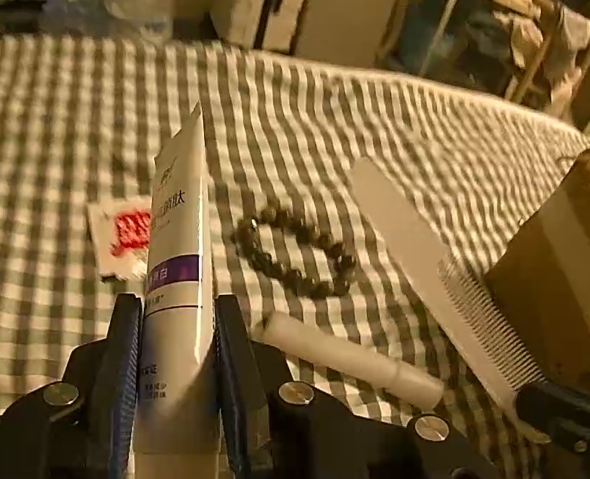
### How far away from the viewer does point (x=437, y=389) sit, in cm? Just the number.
27.4

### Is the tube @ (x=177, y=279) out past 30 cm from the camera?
no

